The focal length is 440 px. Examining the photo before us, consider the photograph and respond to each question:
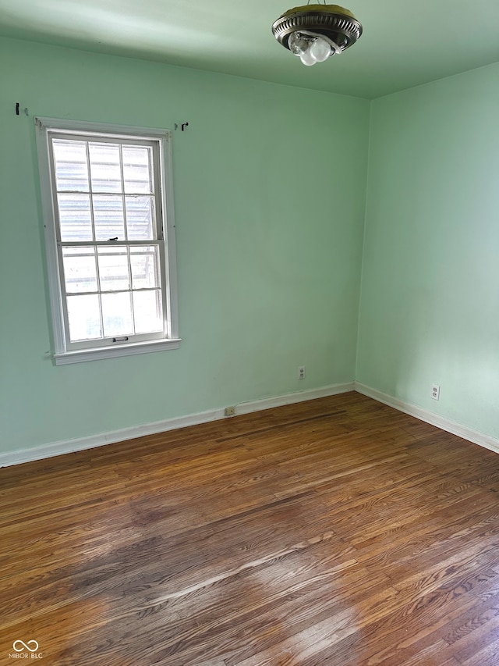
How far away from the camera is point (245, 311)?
368 centimetres

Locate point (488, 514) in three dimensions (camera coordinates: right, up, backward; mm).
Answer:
(1344, -1017, -2479)

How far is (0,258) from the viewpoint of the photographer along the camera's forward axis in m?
2.76

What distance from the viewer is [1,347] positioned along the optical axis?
113 inches

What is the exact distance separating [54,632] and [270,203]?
10.1ft

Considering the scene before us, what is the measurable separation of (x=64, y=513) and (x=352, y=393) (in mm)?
2823

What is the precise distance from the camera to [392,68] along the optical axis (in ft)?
10.0

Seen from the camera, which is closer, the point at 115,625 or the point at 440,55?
the point at 115,625

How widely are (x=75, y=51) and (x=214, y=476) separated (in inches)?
111

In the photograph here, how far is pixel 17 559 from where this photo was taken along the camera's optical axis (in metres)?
2.14

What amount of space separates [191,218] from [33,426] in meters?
1.86

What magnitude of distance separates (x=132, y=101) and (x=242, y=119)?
845 millimetres

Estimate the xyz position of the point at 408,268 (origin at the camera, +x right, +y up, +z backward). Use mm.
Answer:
(1353, 549, -3740)

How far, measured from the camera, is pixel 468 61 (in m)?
2.90

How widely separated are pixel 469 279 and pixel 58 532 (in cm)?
315

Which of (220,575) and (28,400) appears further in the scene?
(28,400)

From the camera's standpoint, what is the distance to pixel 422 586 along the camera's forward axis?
1.99 metres

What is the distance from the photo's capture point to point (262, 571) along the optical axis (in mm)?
2068

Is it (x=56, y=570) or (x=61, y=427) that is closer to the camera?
(x=56, y=570)

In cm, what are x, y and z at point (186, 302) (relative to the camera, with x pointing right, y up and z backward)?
(-49, 24, -341)

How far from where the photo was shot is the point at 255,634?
1.74 metres

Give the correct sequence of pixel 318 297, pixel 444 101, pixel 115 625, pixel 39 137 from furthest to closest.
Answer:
pixel 318 297 → pixel 444 101 → pixel 39 137 → pixel 115 625

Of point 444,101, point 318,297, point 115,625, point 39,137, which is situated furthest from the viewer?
point 318,297
